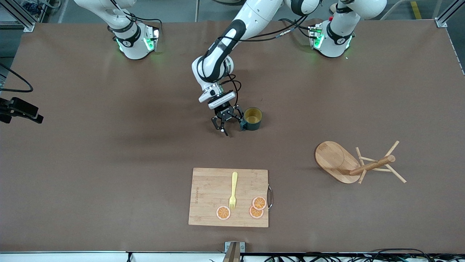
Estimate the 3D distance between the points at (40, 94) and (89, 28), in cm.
45.8
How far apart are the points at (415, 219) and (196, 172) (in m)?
0.930
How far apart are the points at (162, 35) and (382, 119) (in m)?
1.225
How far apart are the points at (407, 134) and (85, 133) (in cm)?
152.4
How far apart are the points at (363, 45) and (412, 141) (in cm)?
56.5
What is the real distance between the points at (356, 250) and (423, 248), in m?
0.261
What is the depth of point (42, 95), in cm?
121.9
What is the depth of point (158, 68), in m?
1.275
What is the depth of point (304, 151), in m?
1.097
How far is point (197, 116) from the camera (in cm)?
117.1
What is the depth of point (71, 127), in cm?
115.6
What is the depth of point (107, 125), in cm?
116.0
